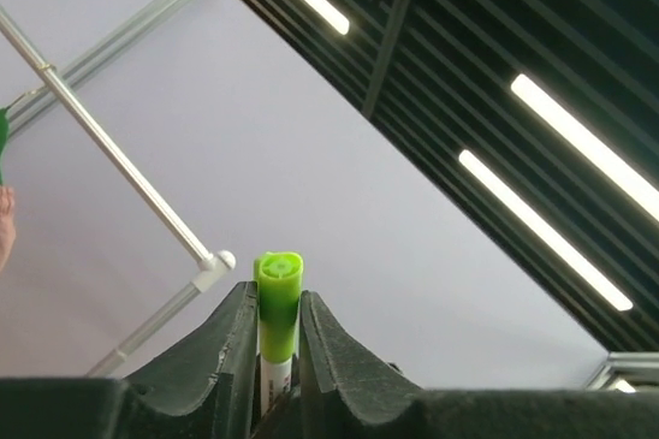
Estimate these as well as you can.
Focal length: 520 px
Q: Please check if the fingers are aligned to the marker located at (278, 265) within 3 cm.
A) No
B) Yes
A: B
